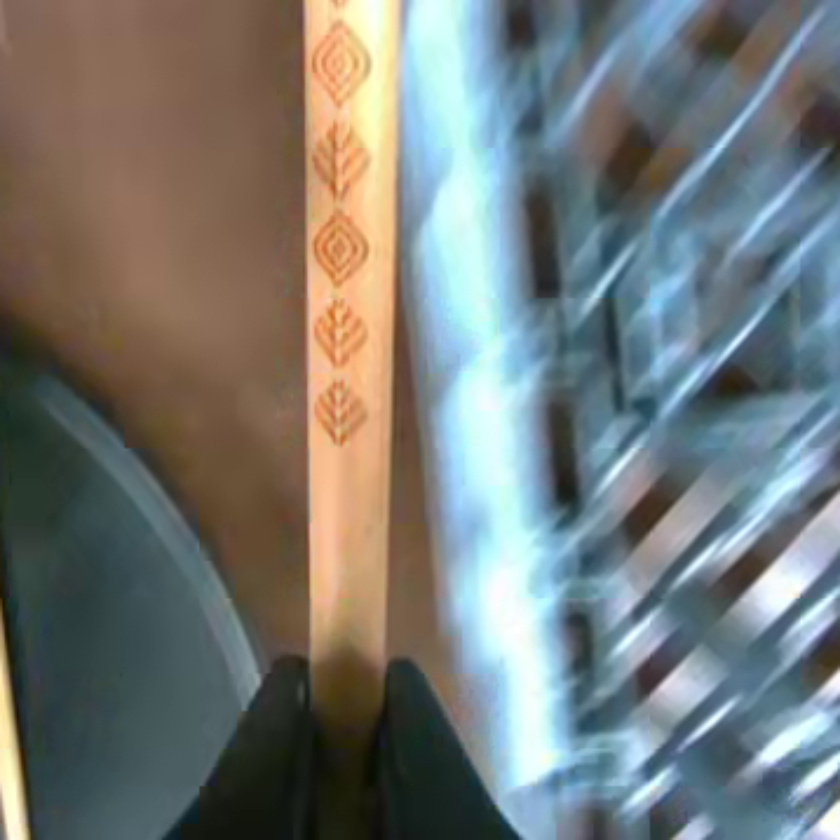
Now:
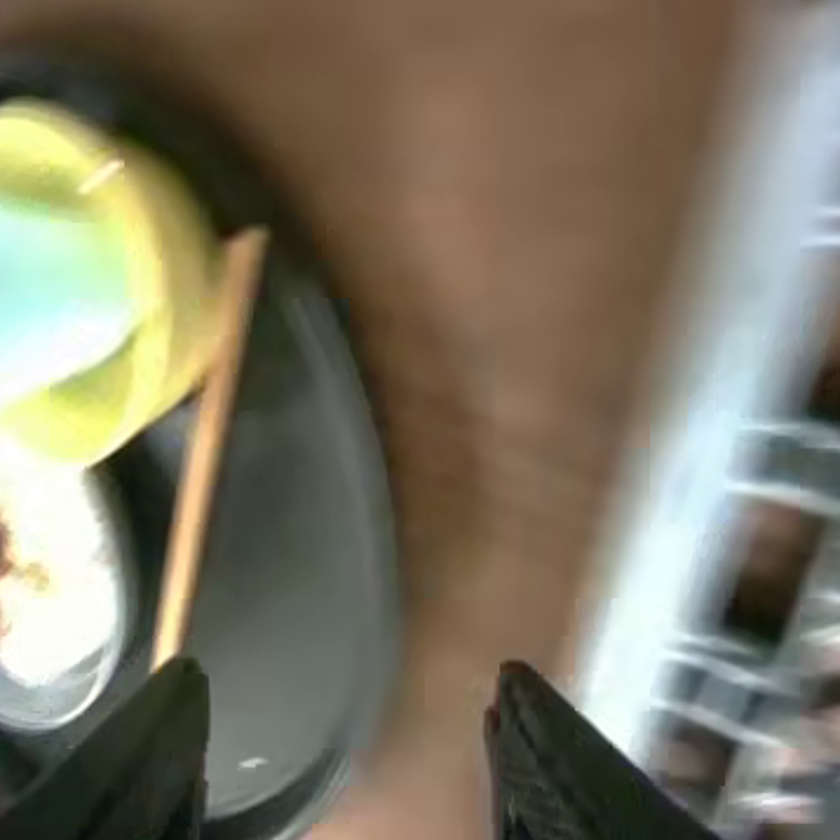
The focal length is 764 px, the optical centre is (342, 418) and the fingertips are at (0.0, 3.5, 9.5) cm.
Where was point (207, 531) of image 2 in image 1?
[18, 721]
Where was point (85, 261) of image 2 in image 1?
out of view
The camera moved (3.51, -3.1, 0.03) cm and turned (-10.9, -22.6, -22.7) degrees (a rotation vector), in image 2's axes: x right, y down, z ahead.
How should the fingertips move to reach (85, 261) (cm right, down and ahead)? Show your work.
Same point in image 1: out of view, so can't triangulate
Estimated depth ≈ 25.5 cm
Right of the camera = (x − centre x) × depth / focal length = (85 − 342) × 25.5 / 764 = -8.6 cm
Down from the camera = (y − centre y) × depth / focal length = (261 − 418) × 25.5 / 764 = -5.2 cm
Offset = (right, down, depth) − fingertips = (-8.6, -5.2, 25.5) − (0.0, 3.5, 9.5) = (-8.6, -8.7, 16.0) cm
Between the fingers? no
